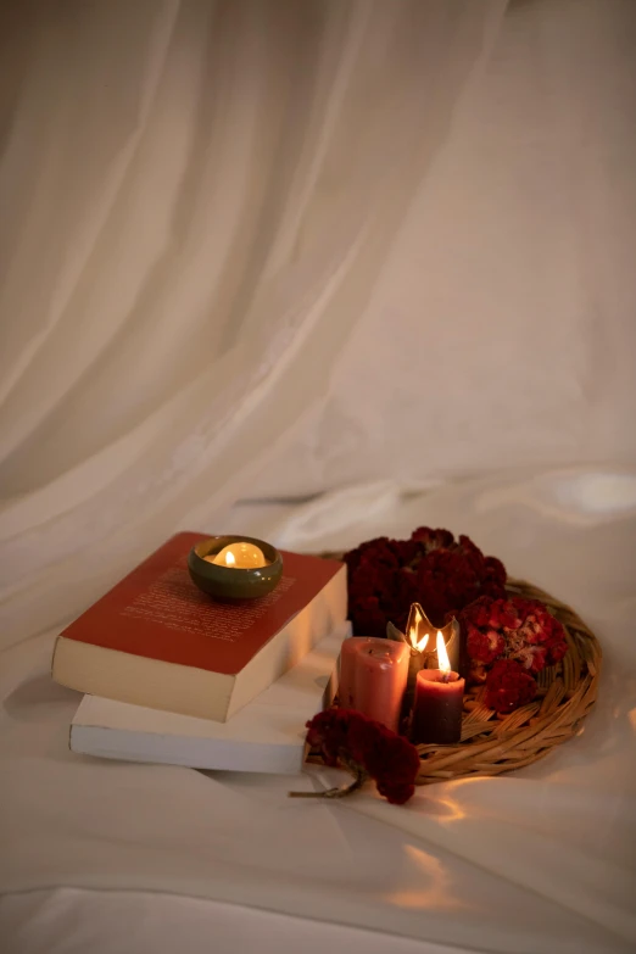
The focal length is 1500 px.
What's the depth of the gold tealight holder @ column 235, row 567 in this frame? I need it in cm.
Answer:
99.6 centimetres.
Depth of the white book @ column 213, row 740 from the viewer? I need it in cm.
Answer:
90.7 centimetres.
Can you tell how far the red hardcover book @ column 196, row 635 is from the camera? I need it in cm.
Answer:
95.5 centimetres.
